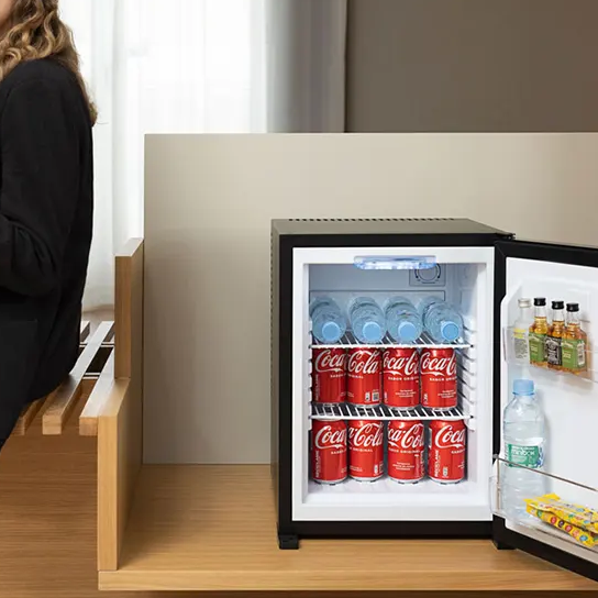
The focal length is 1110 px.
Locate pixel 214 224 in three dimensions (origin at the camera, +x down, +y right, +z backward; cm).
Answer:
(-16, -19, -246)

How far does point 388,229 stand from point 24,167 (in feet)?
2.23

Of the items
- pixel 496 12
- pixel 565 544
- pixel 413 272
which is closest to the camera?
pixel 565 544

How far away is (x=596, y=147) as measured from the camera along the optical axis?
8.03 feet

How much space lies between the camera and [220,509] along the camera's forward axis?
7.18 ft

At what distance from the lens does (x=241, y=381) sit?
2.51m

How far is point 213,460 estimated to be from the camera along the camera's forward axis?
252cm

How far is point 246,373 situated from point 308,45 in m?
3.79

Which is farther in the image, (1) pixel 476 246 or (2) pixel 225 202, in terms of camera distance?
(2) pixel 225 202

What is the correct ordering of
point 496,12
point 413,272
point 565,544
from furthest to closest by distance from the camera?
1. point 496,12
2. point 413,272
3. point 565,544

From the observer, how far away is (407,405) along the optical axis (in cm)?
218

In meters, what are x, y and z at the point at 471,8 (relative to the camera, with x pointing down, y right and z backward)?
(-1.58, 0.93, -6.08)

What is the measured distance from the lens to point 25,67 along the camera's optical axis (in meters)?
1.82

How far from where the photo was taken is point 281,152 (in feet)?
8.01

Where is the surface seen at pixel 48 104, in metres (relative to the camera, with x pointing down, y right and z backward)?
(-0.32, -0.41, -1.80)

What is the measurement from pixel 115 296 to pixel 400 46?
431 centimetres

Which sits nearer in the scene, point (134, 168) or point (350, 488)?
point (350, 488)

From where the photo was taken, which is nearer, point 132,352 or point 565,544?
point 565,544

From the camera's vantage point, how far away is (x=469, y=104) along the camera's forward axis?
20.1ft

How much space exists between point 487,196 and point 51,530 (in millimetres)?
1164

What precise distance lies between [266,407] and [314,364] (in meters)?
0.39

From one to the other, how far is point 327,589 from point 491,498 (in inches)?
14.4

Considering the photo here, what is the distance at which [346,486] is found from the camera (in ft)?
7.06
